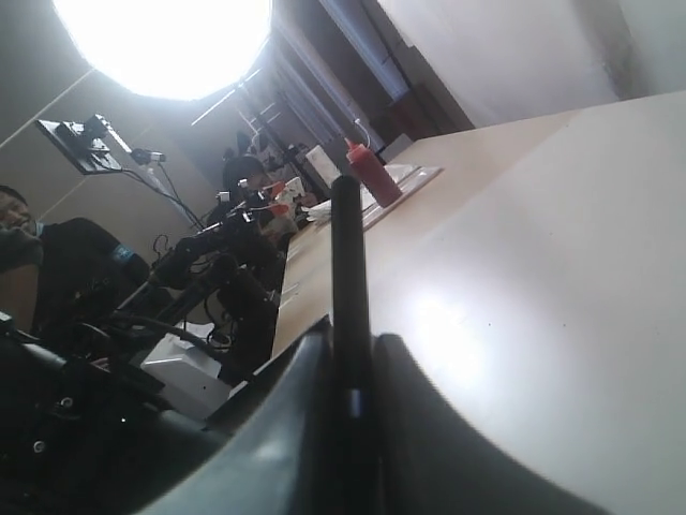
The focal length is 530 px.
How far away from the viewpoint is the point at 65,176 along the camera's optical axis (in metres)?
3.029

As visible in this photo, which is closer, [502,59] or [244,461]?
[244,461]

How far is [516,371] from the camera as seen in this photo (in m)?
0.400

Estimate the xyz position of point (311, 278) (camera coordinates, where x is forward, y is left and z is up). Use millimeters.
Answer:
(1217, 62, -117)

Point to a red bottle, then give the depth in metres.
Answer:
(372, 173), 1.347 metres

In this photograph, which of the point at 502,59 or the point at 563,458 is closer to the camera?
the point at 563,458

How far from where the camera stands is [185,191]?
309.8 centimetres

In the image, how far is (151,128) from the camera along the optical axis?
309.2 cm

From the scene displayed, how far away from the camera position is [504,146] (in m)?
1.039

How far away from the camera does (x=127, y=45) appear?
2.144 m

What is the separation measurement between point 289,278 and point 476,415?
104.2 cm

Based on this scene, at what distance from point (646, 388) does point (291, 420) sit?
296 millimetres

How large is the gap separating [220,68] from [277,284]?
122.2 centimetres

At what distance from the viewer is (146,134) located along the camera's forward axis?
3.085 m

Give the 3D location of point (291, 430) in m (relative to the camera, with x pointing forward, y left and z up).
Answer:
(0.080, 0.007, -0.030)

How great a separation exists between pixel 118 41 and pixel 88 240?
808mm

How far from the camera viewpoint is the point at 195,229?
1.489 metres

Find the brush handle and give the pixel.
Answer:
(345,269)

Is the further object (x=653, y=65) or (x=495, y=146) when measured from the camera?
(x=495, y=146)
